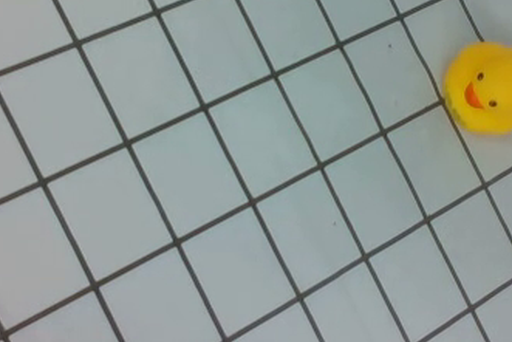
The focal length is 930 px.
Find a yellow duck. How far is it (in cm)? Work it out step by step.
Location: (492, 81)
Edges: (476, 130), (504, 47)
Apparent span = √((504 − 476)² + (130 − 47)²) = 88 px
Real span ≈ 4.3 cm
Distance from the camera = focal length × real span ÷ apparent span = 930 × 4.3 ÷ 88 = 45.4 cm
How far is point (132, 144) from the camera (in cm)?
40.6
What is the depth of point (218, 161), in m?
0.421
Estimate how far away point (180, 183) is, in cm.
41.2
